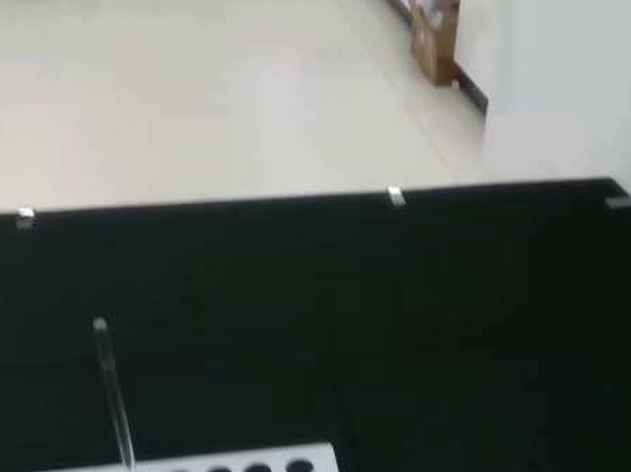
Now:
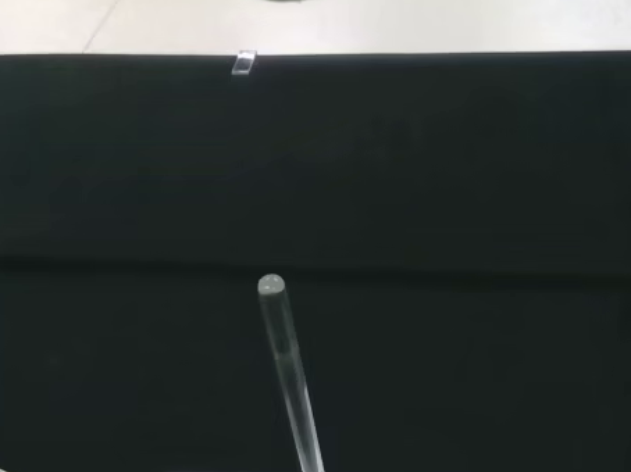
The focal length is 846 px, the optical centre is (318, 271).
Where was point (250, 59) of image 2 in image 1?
[31, 215]
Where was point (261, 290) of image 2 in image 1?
[96, 326]
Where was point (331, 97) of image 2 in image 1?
[100, 239]
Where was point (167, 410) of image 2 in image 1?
[6, 462]
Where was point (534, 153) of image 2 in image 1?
[249, 267]
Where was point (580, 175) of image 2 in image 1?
[280, 279]
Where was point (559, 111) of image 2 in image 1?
[264, 238]
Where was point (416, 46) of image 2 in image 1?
[162, 191]
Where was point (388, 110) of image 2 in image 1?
[144, 245]
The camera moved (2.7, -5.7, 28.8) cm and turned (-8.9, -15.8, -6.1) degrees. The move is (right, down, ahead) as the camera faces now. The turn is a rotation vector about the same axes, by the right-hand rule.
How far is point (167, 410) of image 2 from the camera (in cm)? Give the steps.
Same point in image 1: (6, 462)
Lens distortion: small
Corrected for the turn = (6, 462) rotated by (8.9, 15.8, 6.1) degrees = (246, 300)
Shift in y = 300 - 410 = -110 px
Pixels from centre = 300 - 271 = 29 px
Depth = (focal length * move down - pixels from centre * move ahead) / shift = (846 * (-5.7) - 29 * 28.8) / (-110) = (-4822.2 - 835.2) / (-110) = -5657.4 / (-110) = 51.4 cm
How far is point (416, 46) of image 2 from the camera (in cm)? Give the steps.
Same point in image 1: (162, 191)
Lens distortion: small
Corrected for the turn = (162, 191) rotated by (8.9, 15.8, 6.1) degrees = (413, 52)
Shift in y = 52 - 46 = 6 px, too small to triangulate
Depth by eye ~ 228.7 cm
